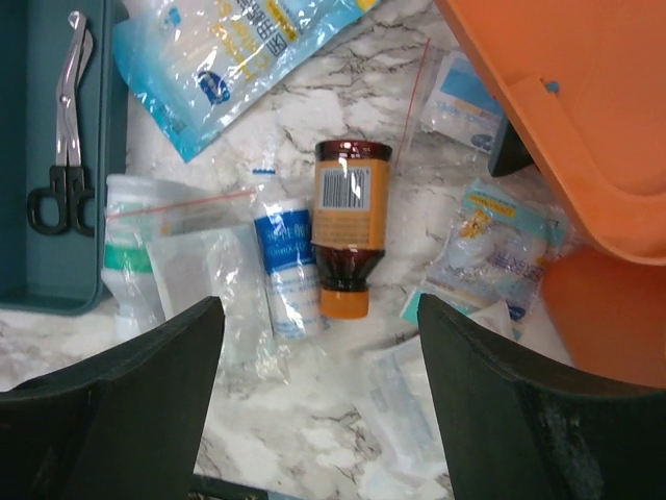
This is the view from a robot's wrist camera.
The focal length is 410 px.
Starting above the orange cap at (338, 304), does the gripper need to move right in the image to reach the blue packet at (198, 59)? no
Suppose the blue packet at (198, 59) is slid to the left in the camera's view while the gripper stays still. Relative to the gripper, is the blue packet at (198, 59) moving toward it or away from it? away from it
